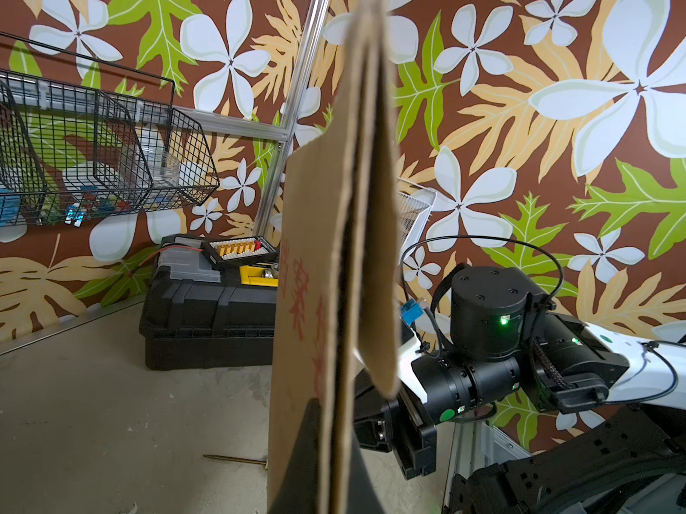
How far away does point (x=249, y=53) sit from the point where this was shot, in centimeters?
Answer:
60.6 cm
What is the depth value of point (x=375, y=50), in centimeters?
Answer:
6.4 cm
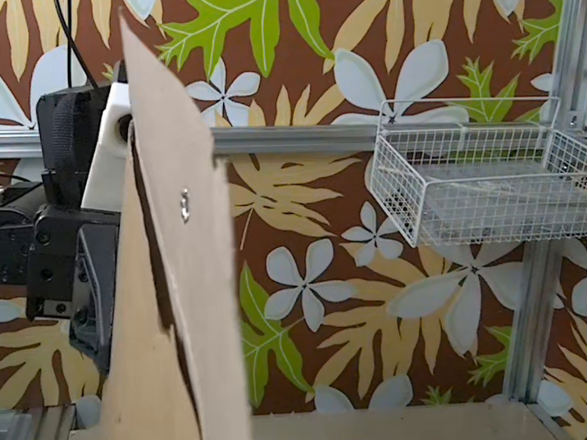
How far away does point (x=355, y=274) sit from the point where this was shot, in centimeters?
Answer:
89.0 cm
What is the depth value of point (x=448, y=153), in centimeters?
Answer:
83.5 cm
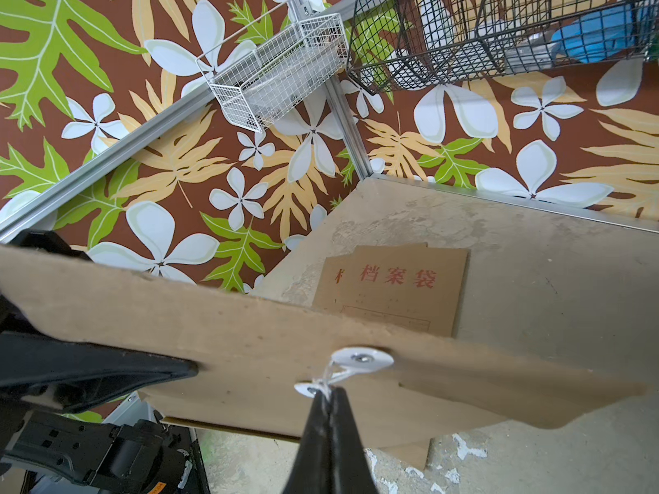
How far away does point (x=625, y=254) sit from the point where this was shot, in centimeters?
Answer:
39.9 cm
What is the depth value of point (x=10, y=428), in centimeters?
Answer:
13.3 cm
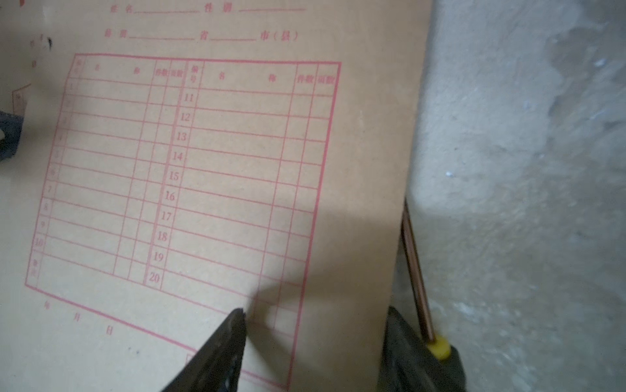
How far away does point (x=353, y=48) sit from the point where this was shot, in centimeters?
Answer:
9.7 cm
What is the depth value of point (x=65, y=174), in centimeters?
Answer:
12.6 cm
